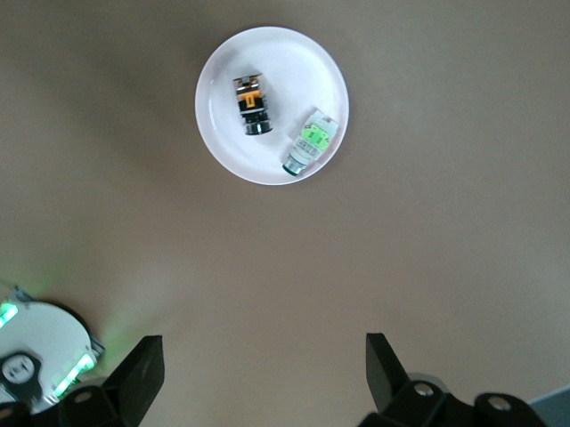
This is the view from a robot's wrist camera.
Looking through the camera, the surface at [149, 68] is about 41.7 cm away.
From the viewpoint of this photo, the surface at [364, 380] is 61.9 cm away.
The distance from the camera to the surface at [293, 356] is 60.7 cm.
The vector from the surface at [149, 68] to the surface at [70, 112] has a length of 12.9 cm.
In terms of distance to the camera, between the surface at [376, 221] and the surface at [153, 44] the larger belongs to the surface at [376, 221].
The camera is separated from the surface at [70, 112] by 44.9 cm.
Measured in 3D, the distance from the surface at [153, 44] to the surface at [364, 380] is 62.1 cm.
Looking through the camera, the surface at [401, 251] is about 49.7 cm away.
